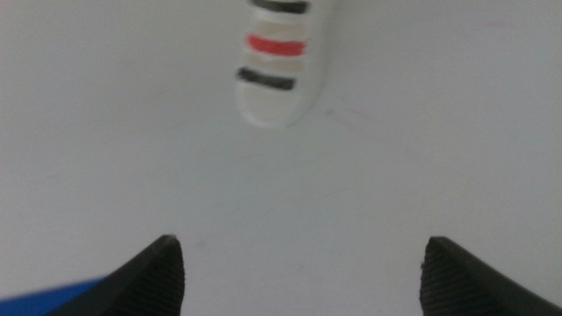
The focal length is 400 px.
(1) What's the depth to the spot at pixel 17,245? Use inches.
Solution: 13.0 inches
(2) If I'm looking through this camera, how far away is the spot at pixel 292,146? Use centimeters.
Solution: 27.7 centimeters
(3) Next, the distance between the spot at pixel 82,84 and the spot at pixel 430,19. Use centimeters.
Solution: 27.3 centimeters
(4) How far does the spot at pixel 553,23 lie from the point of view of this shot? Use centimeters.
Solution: 24.3 centimeters
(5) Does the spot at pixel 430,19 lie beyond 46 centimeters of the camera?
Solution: no
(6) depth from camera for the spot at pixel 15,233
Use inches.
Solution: 13.1 inches
